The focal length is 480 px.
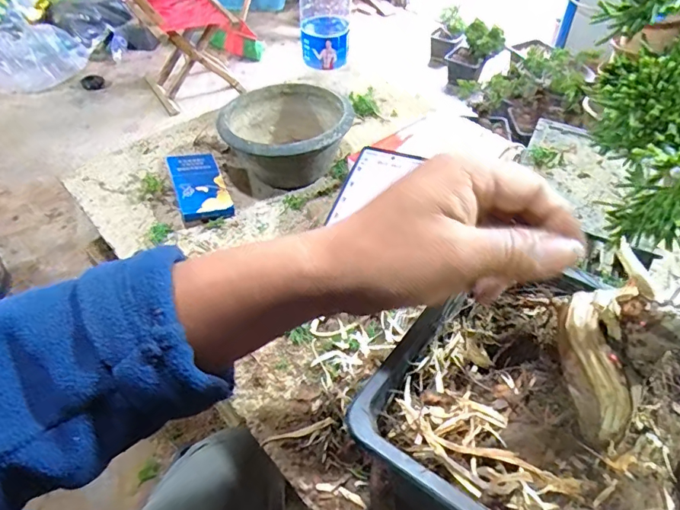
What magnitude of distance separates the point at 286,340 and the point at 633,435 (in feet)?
0.887

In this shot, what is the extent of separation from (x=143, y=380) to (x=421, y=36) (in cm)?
209.0

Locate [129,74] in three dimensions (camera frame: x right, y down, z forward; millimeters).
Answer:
(-794, -680, 1818)

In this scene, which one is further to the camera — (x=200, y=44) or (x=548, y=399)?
(x=200, y=44)

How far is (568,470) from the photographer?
237 millimetres

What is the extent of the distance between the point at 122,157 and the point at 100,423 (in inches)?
17.40

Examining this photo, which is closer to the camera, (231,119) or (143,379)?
(143,379)

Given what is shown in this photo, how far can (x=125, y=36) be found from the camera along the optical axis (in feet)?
5.909

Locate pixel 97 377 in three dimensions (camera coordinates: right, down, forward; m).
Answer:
(-0.115, 0.058, 0.229)

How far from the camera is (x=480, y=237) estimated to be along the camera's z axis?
0.721 feet

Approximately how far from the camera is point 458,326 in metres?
0.303

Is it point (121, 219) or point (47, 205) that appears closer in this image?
point (121, 219)

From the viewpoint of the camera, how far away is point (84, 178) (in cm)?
57.3

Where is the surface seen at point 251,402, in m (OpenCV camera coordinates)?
(-0.072, 0.120, 0.393)

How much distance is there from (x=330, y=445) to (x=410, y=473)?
13.9 cm

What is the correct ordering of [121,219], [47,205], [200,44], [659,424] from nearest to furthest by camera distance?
1. [659,424]
2. [121,219]
3. [47,205]
4. [200,44]

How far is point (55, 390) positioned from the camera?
0.229 m

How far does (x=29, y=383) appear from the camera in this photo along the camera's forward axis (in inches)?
9.05

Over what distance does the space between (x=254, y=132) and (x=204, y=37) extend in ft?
4.096

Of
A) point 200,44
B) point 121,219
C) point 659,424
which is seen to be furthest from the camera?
point 200,44

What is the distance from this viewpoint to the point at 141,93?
67.69 inches

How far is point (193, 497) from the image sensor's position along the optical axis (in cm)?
50.8

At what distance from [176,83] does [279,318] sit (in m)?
1.692
